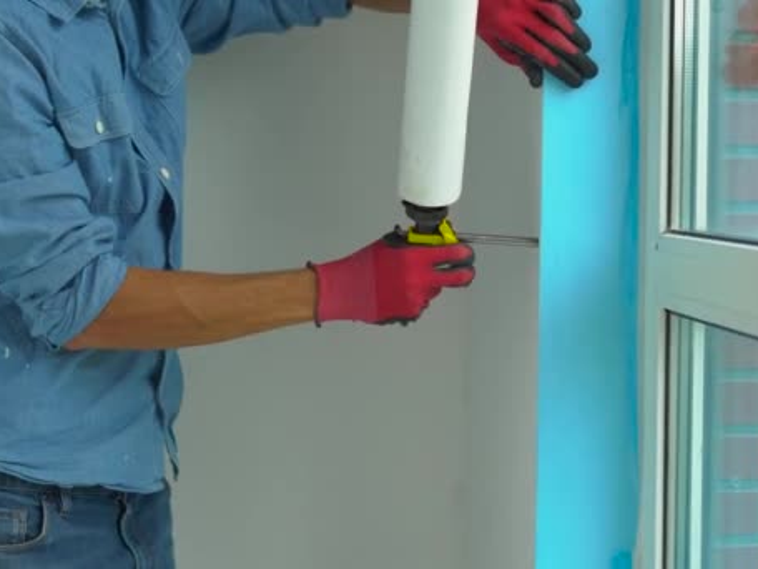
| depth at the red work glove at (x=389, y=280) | 1.30 metres |
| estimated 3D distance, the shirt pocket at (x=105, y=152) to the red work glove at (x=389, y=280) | 0.26 metres |
